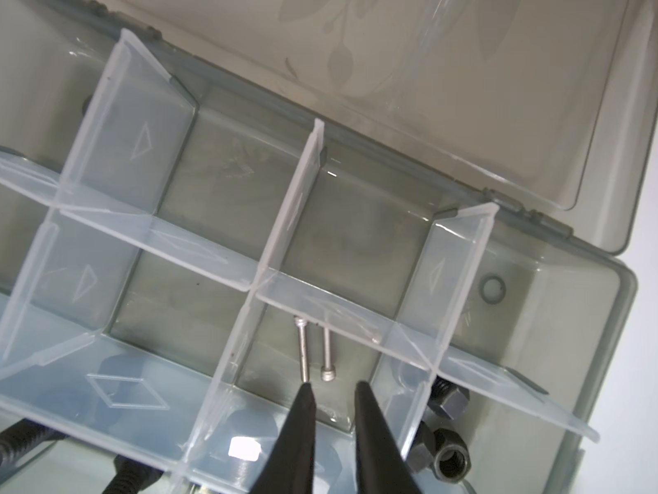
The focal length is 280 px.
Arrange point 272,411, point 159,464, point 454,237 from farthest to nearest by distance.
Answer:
point 272,411 → point 454,237 → point 159,464

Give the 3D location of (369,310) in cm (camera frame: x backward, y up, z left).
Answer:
(-15.6, -3.3, -2.3)

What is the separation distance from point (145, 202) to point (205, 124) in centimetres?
4.9

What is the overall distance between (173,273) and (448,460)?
179mm

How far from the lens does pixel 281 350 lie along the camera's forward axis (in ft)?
0.51

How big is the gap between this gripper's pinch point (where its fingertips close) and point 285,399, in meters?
0.07

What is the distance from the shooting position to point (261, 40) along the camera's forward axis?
14.9cm

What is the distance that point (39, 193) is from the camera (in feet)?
0.32

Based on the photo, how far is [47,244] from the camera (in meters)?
0.10

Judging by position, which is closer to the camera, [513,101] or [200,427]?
[200,427]

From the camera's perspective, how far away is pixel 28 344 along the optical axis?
108 mm

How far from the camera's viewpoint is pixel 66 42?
141mm

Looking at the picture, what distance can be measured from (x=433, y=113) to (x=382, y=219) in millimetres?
63

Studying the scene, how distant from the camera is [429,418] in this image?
158 mm

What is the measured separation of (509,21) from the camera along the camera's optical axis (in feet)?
0.50

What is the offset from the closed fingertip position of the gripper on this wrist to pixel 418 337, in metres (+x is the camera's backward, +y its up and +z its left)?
(-0.028, 0.011, -0.038)

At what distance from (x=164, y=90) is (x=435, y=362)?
153mm

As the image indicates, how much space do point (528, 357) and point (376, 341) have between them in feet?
0.34

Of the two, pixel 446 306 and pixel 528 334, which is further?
pixel 528 334

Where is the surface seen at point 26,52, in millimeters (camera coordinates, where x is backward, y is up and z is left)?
(-131, 85, 141)

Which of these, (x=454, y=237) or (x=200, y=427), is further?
(x=454, y=237)

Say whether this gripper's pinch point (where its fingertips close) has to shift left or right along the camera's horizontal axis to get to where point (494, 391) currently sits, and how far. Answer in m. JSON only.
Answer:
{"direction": "right", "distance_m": 0.063}

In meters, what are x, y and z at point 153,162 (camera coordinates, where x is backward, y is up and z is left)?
(-0.133, 0.038, 0.084)

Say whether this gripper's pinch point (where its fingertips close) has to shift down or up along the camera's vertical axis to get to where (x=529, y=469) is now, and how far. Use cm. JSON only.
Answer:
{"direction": "down", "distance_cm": 4.8}

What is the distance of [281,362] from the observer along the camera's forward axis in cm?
15.5

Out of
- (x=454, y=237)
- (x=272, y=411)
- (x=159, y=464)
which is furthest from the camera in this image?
(x=272, y=411)

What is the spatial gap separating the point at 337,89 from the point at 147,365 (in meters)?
0.17
